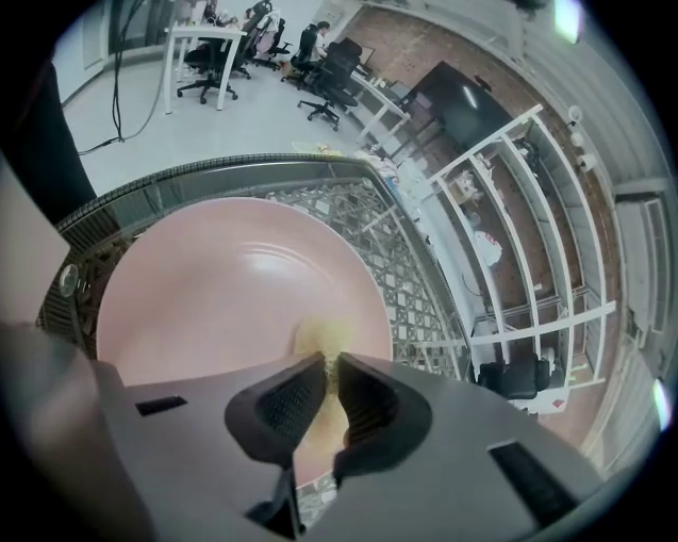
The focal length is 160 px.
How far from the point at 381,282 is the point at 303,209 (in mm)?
166

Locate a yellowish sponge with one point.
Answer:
[316,338]

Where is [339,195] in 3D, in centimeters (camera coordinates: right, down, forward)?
(0.0, -13.5, 27.0)

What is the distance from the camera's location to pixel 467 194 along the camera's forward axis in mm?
1261

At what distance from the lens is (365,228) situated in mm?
282

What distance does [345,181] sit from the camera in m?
0.294

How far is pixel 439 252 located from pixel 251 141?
7.755ft

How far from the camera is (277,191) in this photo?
0.663 ft

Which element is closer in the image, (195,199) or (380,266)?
(195,199)

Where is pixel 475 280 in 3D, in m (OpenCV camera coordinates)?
(1.918, 0.128, 1.875)

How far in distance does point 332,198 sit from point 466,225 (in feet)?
5.749

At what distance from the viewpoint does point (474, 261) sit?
183.7 centimetres

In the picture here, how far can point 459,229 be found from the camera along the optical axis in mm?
1888

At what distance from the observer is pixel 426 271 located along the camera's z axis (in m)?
0.353

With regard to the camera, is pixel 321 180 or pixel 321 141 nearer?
pixel 321 180

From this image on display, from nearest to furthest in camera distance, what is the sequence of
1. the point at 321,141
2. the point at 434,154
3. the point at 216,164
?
the point at 216,164 < the point at 321,141 < the point at 434,154

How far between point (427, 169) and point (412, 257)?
7.905 feet

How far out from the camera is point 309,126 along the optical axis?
149.3 centimetres
